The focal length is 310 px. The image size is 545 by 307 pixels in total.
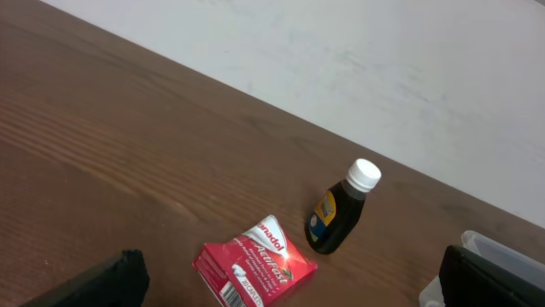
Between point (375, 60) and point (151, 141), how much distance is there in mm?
397

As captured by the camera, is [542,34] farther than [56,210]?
Yes

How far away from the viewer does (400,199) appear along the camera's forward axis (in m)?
0.52

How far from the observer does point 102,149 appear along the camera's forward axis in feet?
1.14

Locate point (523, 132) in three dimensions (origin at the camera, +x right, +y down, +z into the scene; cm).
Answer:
(48.3, -4.1, 57.0)

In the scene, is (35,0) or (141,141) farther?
(35,0)

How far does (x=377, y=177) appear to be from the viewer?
0.987 feet

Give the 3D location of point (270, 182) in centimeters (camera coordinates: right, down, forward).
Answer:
(-0.3, 3.8, 41.5)

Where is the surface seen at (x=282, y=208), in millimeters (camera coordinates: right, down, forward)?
(13, 68, 382)

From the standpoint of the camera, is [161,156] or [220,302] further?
[161,156]

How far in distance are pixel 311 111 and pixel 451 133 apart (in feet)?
0.92

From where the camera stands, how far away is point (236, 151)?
17.44 inches

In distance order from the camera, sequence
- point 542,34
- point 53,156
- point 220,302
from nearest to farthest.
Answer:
point 220,302 → point 53,156 → point 542,34

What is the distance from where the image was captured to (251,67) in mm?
583

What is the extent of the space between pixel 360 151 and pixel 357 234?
0.25 meters

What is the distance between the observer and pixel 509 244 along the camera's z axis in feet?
1.79

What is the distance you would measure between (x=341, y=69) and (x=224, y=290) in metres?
0.44

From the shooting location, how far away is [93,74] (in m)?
0.46

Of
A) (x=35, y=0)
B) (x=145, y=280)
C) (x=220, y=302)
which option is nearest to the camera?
(x=145, y=280)

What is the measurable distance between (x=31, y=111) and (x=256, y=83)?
352mm

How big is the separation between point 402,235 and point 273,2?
0.42 meters

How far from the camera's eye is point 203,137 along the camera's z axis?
1.439 feet

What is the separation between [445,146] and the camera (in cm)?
60.7
